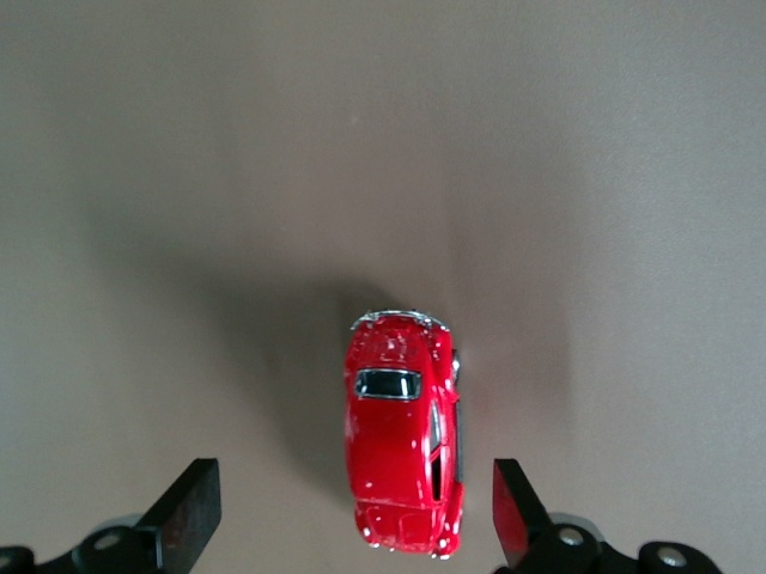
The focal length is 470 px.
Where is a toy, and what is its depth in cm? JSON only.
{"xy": [402, 364], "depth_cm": 15.5}
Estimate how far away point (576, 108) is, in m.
0.154
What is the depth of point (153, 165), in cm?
20.8
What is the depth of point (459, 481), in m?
0.195
